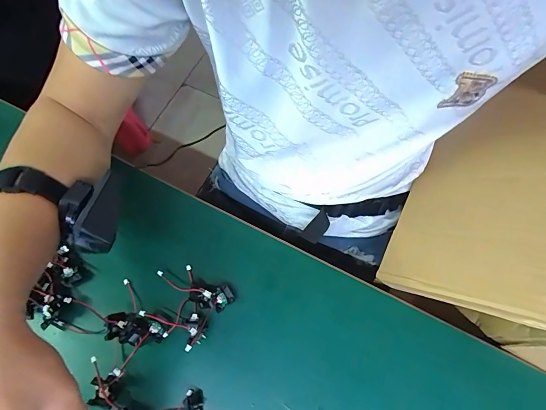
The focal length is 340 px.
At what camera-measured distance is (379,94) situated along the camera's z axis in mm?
301

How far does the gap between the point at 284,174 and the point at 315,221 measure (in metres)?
0.072

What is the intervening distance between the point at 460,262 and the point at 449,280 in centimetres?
2.2

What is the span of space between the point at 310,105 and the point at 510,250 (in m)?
0.229

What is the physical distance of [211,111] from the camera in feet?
4.408

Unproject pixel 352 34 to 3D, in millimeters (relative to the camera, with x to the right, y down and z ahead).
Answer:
(57, -123, 246)

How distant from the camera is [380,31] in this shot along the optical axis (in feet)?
0.793

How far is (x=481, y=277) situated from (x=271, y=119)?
25.5 cm

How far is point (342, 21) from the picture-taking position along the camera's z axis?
238 mm

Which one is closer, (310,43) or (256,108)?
(310,43)

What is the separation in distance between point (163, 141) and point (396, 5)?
3.687 ft

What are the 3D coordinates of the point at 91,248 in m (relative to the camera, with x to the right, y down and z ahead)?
(-0.144, 0.035, 0.270)

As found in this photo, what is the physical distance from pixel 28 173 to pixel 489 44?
36.1 centimetres

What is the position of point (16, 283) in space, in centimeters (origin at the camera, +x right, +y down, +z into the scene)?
(-16.5, 5.1, 21.9)

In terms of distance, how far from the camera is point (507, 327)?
0.340 metres

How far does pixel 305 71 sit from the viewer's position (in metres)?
0.284

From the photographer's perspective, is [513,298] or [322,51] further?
[513,298]

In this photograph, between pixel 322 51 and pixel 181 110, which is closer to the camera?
pixel 322 51

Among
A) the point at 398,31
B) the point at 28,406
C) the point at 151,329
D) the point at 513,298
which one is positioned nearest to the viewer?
the point at 28,406

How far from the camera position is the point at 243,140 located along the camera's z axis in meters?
0.400

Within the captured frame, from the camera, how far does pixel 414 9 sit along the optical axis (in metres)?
0.228

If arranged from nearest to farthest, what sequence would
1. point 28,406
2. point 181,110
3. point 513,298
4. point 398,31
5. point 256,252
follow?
point 28,406
point 398,31
point 513,298
point 256,252
point 181,110

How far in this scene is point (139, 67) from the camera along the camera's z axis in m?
0.295
